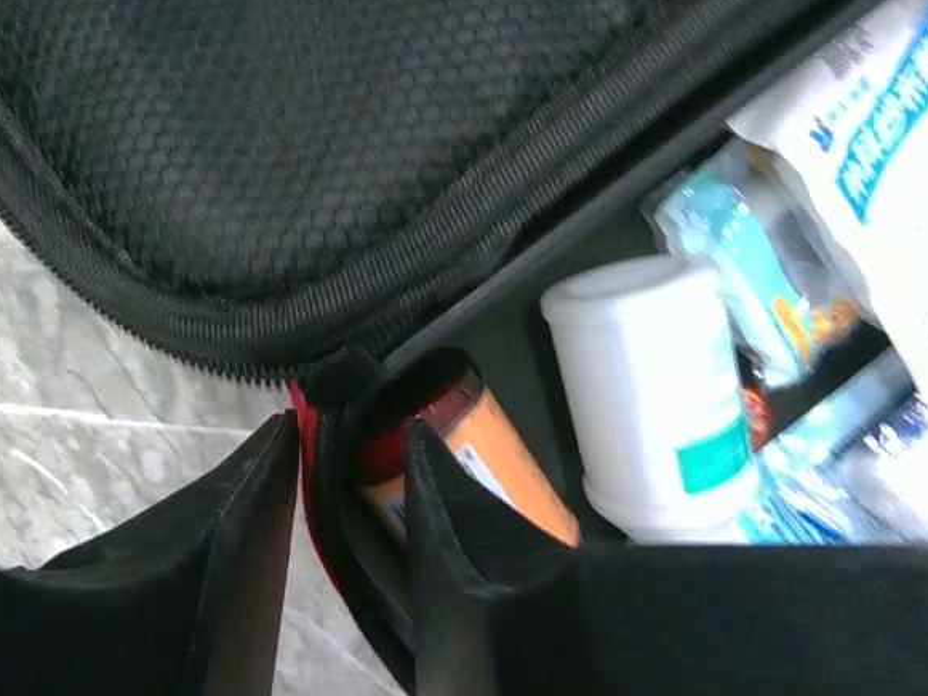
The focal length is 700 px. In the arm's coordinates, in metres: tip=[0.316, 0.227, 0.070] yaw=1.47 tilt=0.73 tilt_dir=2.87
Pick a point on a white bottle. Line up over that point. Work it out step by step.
White bottle: at (652, 391)
Going straight down, the gripper lands at: (347, 434)
Offset right in the image ≈ 0.076 m
Offset up in the image ≈ 0.005 m
Image right, in the arm's axes = (cos(yaw), sin(yaw)) = (cos(1.47), sin(1.47)) = (0.101, 0.995)
Image up, in the arm's axes = (-sin(yaw), cos(yaw)) = (-0.995, 0.101)
Move = offset right × image right + offset up × image up = 0.076 × (0.101, 0.995) + 0.005 × (-0.995, 0.101) = (0.003, 0.076) m
New position = tip + move = (0.316, 0.227) + (0.003, 0.076) = (0.319, 0.303) m
Distance to move = √(0.003² + 0.076²) = 0.076 m
Already lined up (within 0.02 m)? 0.076 ≥ 0.02, so no
